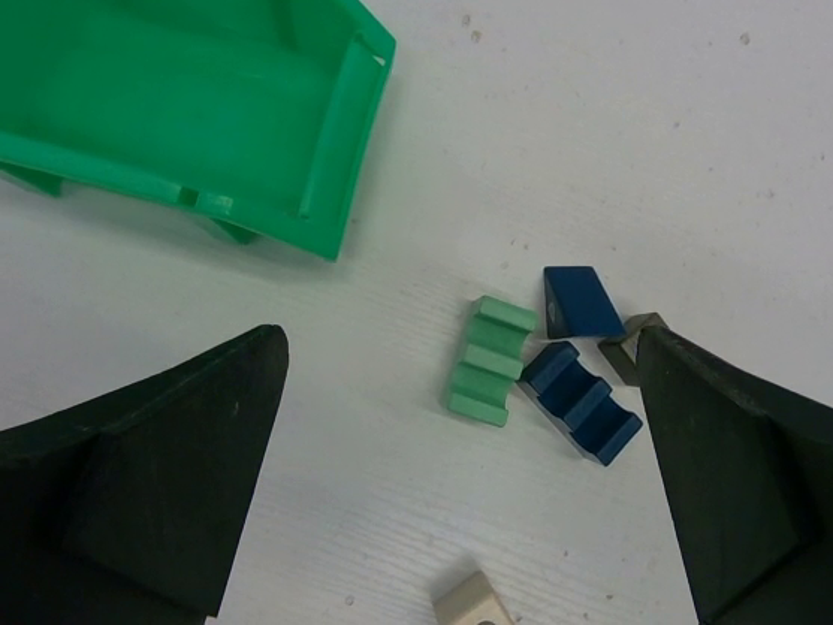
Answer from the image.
Operator: Measure the sideways offset of the blue notched block near (581,401) from the jaws. Reply in plain English.
Robot: 2.2 inches right, approximately.
Operator: Distance the end effector must still advance to draw even with the green notched block near (488,359)? Reply in plain English.
Robot: 3.1 inches from the fingertips.
Operator: If we only count the gripper's forward direction, how far is the dark blue wedge near (581,301) from the fingertips? Reply in plain English.
Robot: About 4.4 inches, forward only.
Operator: How far to the left or right of where the gripper is pointing is the green notched block near (488,359)? Reply in plain English.
Robot: I'd say 0.3 inches right.
Operator: Compared with the jaws, is the dark blue wedge near (581,301) on the left or the right? Reply in plain English.
Robot: Hmm, right.
Operator: Distance from the end of the fingers to the pale cube near (474,603), please. Reply in plain English.
Robot: Distance is 7.0 inches.
